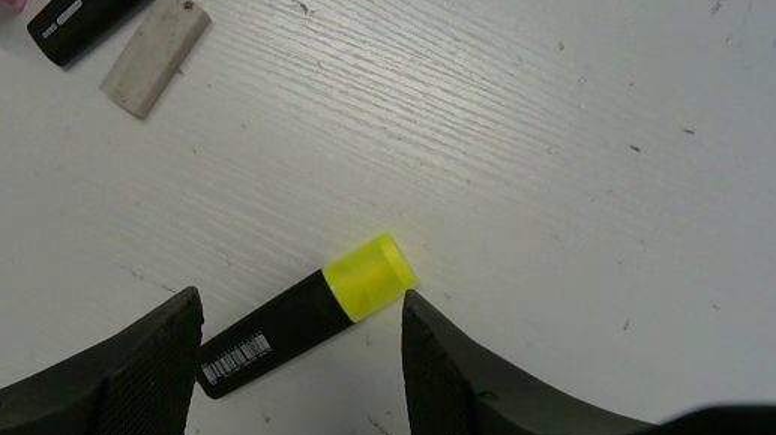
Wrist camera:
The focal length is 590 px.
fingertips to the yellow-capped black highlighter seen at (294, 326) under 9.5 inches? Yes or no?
yes
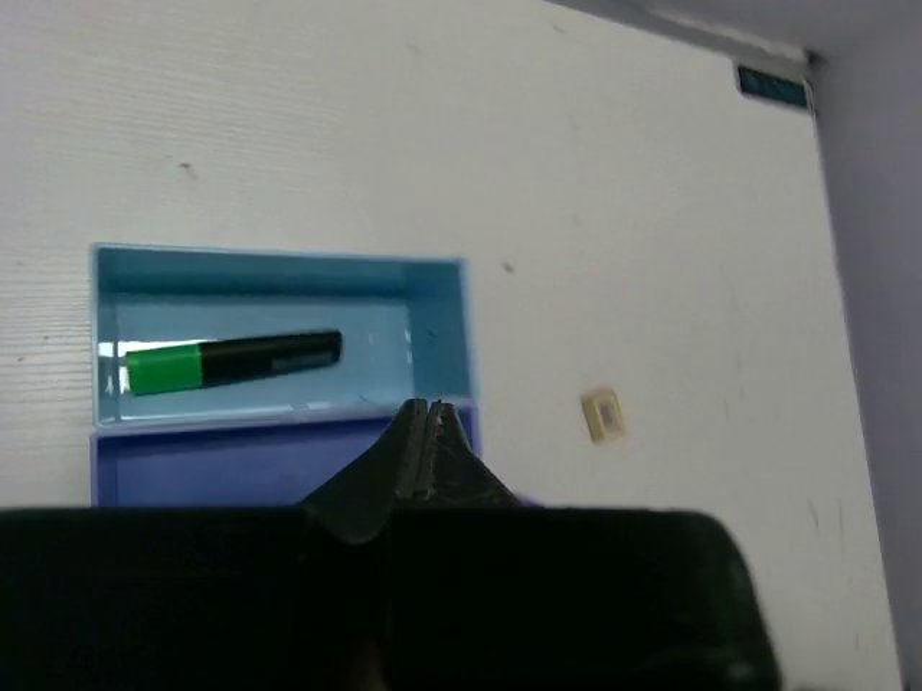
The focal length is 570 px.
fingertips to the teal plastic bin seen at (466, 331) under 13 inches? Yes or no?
yes
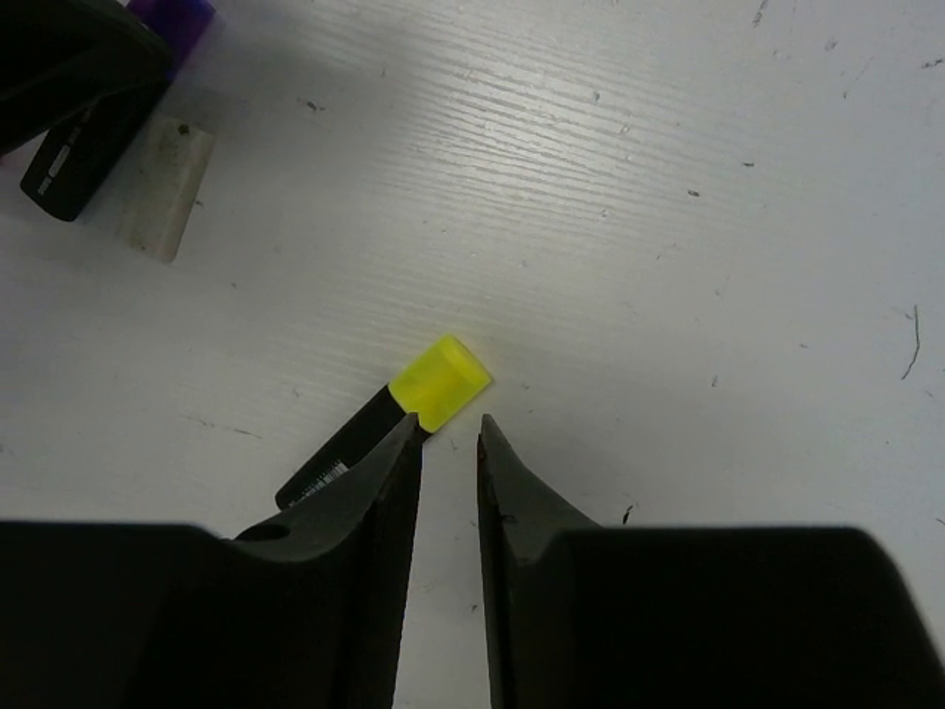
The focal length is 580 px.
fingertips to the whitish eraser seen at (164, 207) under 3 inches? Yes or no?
no
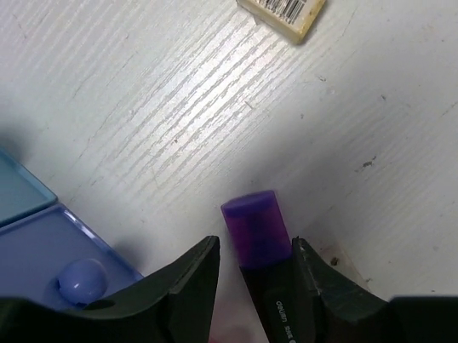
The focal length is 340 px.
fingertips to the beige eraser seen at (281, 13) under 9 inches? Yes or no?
yes
